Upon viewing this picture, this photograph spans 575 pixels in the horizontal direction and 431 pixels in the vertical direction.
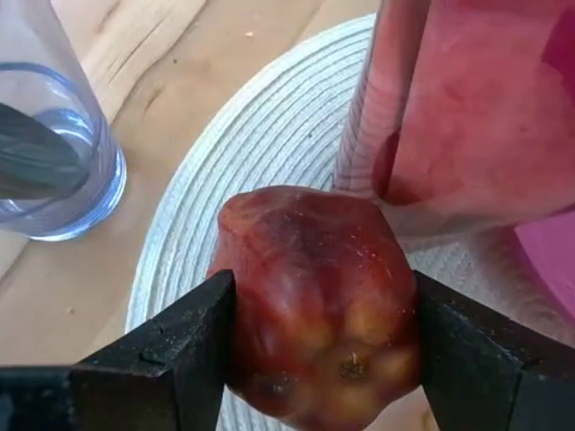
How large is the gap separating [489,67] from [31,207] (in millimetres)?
151

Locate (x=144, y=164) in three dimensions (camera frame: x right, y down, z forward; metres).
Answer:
(-0.069, -0.025, 0.187)

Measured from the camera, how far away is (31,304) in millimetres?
165

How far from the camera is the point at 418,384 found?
0.292ft

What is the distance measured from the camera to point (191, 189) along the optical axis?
18.3 centimetres

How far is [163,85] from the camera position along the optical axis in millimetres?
199

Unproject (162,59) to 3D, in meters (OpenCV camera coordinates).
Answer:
(-0.066, -0.082, 0.203)

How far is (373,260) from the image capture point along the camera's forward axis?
8.6 centimetres

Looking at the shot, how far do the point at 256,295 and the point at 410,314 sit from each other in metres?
0.04

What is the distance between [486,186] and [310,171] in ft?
0.36

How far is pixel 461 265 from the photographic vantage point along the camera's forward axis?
0.18 metres

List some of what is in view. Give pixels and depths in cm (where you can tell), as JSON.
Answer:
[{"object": "clear glass", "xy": [5, 132]}, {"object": "pink translucent cup", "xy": [496, 108], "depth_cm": 7.1}, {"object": "small red fruit", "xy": [319, 304], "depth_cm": 7.8}, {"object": "big round white placemat", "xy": [244, 156], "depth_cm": 18.9}]

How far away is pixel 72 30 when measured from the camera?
202mm

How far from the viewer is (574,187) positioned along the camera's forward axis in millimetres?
74

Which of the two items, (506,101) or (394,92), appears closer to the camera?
(506,101)

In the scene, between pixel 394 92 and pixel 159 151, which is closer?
pixel 394 92

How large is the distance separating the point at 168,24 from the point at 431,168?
177 millimetres

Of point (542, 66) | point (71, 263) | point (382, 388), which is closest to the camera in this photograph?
point (542, 66)
